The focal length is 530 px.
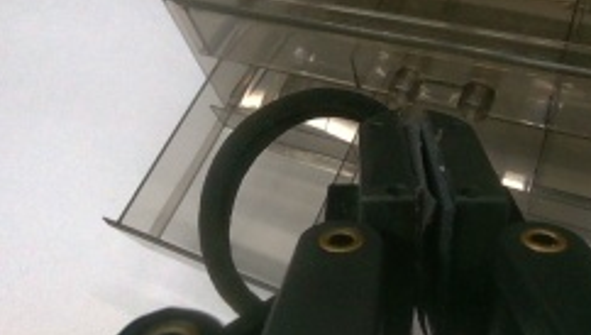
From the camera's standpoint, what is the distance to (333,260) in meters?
0.069

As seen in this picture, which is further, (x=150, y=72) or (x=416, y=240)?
(x=150, y=72)

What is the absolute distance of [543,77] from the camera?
0.153 metres

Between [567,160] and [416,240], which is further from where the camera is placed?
[567,160]

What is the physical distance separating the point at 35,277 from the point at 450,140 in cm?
26.0

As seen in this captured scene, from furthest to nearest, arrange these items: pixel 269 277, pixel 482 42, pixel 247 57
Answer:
1. pixel 269 277
2. pixel 247 57
3. pixel 482 42

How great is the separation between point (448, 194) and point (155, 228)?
17.9 centimetres

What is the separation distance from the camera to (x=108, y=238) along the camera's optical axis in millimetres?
291

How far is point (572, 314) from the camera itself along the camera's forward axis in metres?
0.056

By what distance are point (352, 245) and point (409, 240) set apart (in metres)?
0.010

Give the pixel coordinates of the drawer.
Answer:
(162, 231)

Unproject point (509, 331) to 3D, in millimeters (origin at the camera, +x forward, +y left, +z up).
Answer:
(72, -30, -23)

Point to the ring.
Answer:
[230,172]

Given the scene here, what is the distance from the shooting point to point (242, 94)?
249mm

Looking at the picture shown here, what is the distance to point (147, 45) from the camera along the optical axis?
37.2cm

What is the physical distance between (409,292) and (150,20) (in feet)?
1.152

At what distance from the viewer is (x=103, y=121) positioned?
342mm

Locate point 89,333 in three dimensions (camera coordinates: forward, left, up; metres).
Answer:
(0.265, 0.094, -0.076)

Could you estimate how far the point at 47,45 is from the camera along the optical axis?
40.1cm
